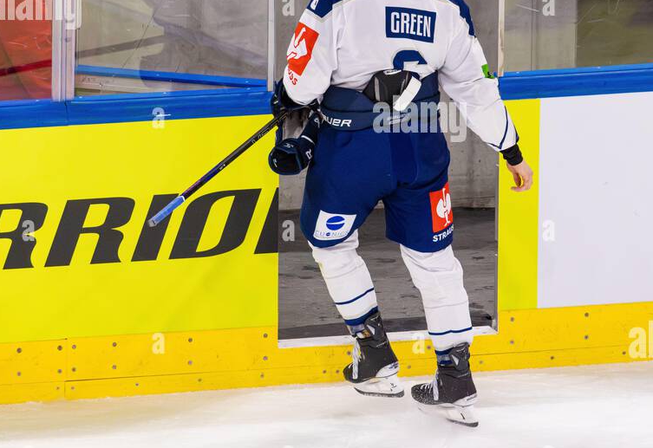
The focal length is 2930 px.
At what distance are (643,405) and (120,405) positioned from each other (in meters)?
1.77

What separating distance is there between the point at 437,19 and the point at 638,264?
203 centimetres

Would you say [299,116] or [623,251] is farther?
[299,116]

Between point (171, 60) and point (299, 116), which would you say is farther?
point (299, 116)

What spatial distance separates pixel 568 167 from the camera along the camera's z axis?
1070 cm

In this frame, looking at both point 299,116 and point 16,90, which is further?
point 299,116

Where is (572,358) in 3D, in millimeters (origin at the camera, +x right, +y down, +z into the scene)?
(916, 500, 10873)

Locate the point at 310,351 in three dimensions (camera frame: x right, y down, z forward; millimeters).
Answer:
(-58, 452, 10402)

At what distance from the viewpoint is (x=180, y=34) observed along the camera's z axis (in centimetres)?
1023

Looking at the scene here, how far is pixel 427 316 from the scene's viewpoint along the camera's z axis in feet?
31.6

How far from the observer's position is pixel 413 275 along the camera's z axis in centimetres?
973

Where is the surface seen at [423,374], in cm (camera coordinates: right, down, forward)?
(35, 55, 1067)

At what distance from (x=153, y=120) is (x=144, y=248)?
1.44ft

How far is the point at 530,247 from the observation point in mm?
10720

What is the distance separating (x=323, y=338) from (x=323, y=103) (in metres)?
1.44

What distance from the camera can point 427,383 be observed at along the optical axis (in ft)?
32.1

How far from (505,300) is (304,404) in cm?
109

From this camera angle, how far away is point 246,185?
10.1m

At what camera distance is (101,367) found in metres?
9.97

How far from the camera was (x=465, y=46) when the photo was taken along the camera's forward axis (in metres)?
9.37

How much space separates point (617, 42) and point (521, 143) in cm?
68
